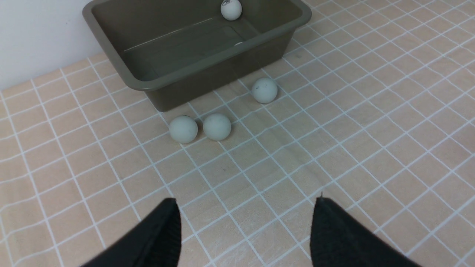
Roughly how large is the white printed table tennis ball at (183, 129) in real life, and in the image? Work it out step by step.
Physical size ≈ 3.9 cm
Edge pixels: (183, 115), (183, 143)
Size in pixels = 143 − 115 = 28 px
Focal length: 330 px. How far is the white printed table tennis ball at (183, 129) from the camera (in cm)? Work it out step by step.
Depth = focal length × physical size ÷ size in pixels = 330 × 3.9 ÷ 28 = 46.0 cm
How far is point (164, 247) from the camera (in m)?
0.095
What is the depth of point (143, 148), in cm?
47.9
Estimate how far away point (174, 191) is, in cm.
43.9
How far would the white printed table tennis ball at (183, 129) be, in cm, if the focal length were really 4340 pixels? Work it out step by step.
Depth = focal length × physical size ÷ size in pixels = 4340 × 3.9 ÷ 28 = 604.5 cm
